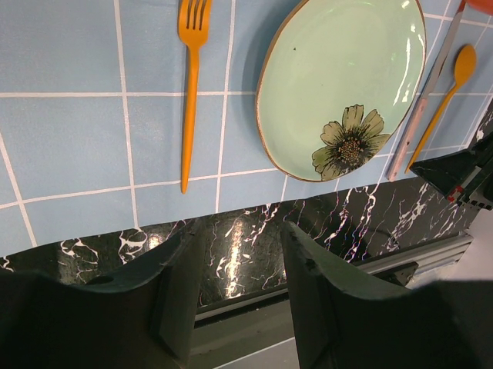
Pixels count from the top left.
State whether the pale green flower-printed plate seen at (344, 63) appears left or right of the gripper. right
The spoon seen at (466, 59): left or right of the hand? right
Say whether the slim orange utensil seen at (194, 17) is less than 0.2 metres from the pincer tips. yes
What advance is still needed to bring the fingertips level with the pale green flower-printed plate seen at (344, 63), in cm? 19.6
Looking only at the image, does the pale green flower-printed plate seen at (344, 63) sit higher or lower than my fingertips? higher
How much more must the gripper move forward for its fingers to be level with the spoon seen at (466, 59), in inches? 11.0
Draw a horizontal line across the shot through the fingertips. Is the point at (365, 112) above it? yes
